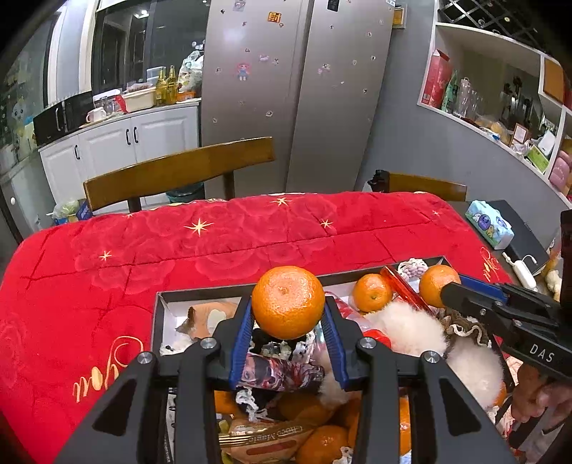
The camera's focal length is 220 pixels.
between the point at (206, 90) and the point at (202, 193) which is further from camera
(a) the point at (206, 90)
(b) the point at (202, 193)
b
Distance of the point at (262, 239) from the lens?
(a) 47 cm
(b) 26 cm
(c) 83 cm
b
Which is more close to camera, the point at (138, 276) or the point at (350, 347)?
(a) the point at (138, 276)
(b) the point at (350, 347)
b
